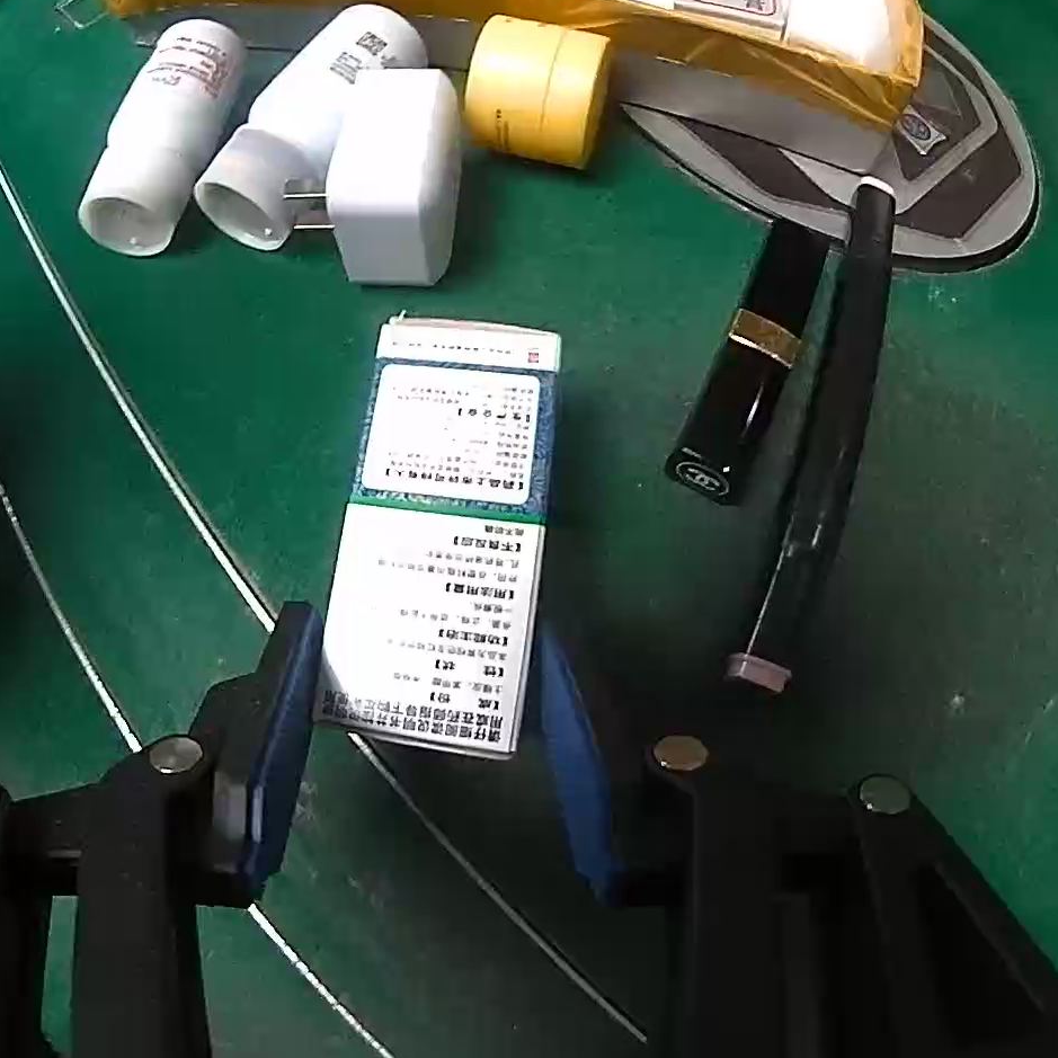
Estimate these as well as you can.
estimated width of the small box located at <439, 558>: 3 centimetres
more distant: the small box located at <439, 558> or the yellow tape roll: the yellow tape roll
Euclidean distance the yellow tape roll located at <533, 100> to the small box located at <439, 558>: 12 centimetres
